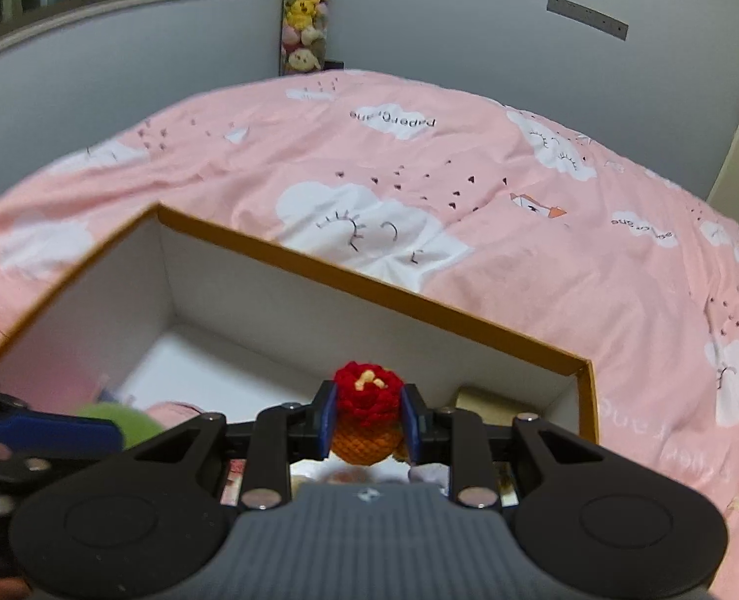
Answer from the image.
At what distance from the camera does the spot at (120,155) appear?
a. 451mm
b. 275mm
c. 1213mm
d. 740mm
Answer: a. 451mm
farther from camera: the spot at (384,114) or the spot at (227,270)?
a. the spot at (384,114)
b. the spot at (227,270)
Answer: a. the spot at (384,114)
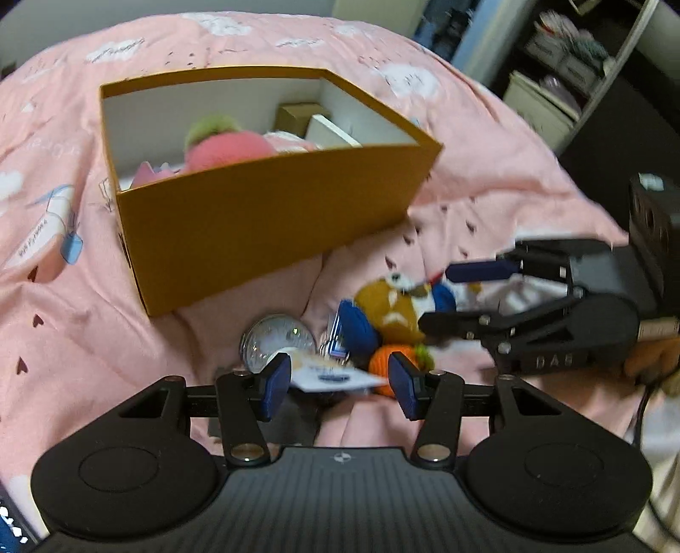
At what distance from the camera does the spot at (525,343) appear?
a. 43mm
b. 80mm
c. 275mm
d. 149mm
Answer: d. 149mm
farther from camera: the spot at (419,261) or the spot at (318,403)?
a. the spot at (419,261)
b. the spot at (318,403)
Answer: a. the spot at (419,261)
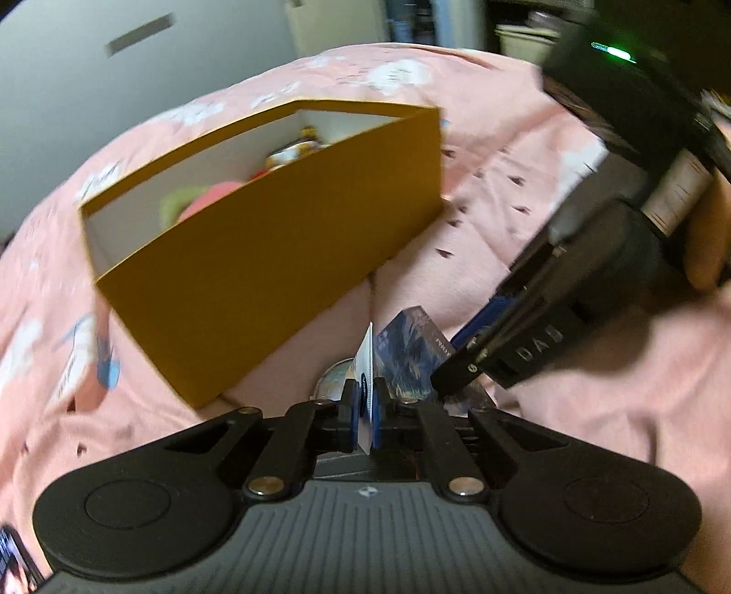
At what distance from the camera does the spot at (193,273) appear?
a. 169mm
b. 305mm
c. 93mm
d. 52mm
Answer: a. 169mm
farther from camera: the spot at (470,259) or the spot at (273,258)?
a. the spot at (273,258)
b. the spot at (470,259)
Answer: b. the spot at (470,259)
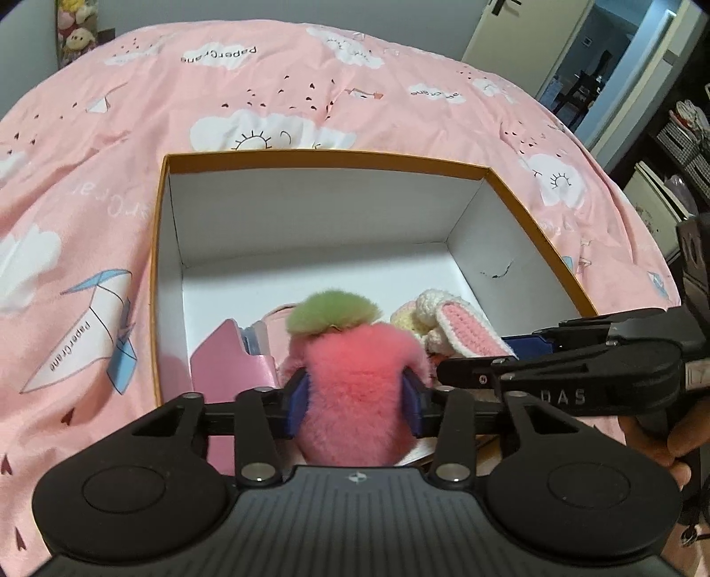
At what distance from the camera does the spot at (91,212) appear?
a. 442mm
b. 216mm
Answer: b. 216mm
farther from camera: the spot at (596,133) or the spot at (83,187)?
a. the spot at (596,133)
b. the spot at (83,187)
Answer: a. the spot at (596,133)
